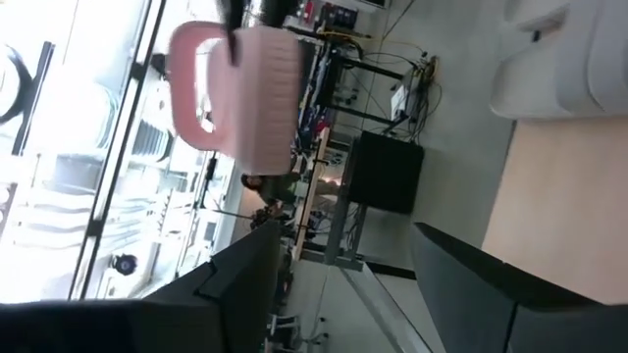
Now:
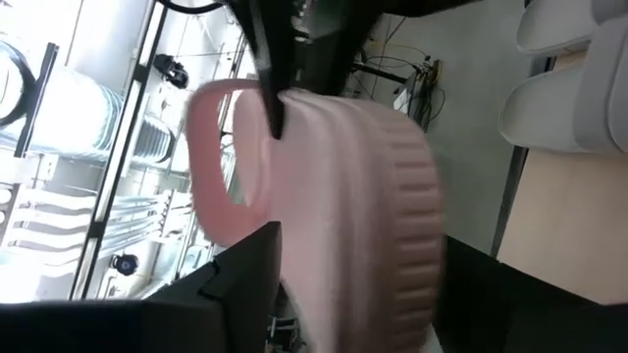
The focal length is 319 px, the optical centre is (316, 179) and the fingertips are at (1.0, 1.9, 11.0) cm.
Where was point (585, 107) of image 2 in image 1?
[565, 66]
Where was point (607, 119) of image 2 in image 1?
[586, 75]
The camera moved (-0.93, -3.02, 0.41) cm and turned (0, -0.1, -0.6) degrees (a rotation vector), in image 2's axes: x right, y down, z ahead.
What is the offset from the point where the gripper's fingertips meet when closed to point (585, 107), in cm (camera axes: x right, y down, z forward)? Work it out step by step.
In image 1: (565, 66)
Lens distortion: small
Corrected for the turn = (565, 66) rotated by (0, 0.1, 0.6) degrees = (567, 68)
Disparity in y = 68 - 107 = -39 px
Pixels from centre = 68 - 179 = -111 px
Depth = (focal length * move down - pixels from centre * move ahead) / disparity = (319 * (-3.02) - (-111) * 0.41) / (-39) = (-963.38 - (-45.51)) / (-39) = -917.87 / (-39) = 23.5 cm
Right of the camera ≈ 20.1 cm
Down from the camera ≈ -5.4 cm
Offset = (right, down, depth) - fingertips = (20.1, -5.4, 23.5) - (1.0, 1.9, 11.0) = (19.1, -7.3, 12.5) cm
Between the fingers? no
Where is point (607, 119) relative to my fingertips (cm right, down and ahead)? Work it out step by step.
In image 1: (586, 75)
Lens distortion: small
Corrected for the turn = (586, 75) rotated by (0, 0.1, 0.6) degrees = (588, 78)
Disparity in y = 78 - 119 = -41 px
Pixels from centre = 78 - 179 = -101 px
Depth = (focal length * move down - pixels from centre * move ahead) / disparity = (319 * (-3.02) - (-101) * 0.41) / (-41) = (-963.38 - (-41.41)) / (-41) = -921.97 / (-41) = 22.5 cm
Right of the camera ≈ 20.8 cm
Down from the camera ≈ -4.3 cm
Offset = (right, down, depth) - fingertips = (20.8, -4.3, 22.5) - (1.0, 1.9, 11.0) = (19.8, -6.2, 11.5) cm
Between the fingers? no
